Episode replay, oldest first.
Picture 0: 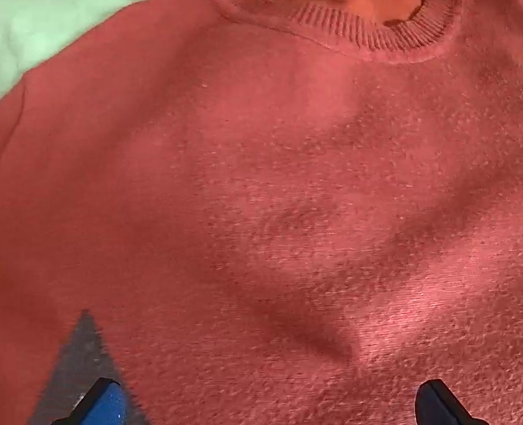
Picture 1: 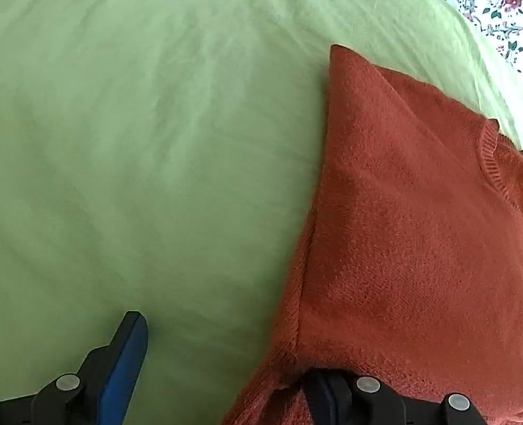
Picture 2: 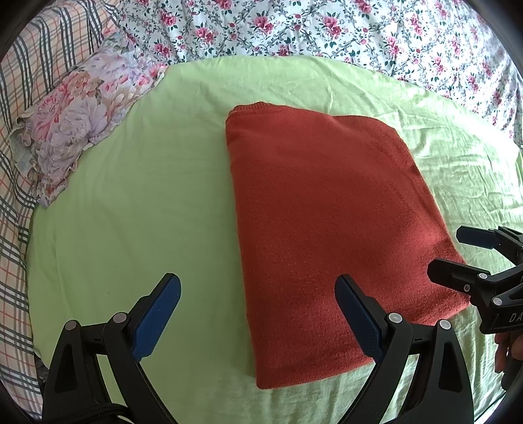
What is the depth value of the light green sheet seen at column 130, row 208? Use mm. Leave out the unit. 226
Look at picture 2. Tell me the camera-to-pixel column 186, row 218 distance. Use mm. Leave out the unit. 214
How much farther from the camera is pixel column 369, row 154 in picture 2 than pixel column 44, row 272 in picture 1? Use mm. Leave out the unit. 87
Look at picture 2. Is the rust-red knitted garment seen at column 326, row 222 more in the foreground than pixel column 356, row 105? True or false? true
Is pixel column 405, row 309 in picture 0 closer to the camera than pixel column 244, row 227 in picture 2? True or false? true
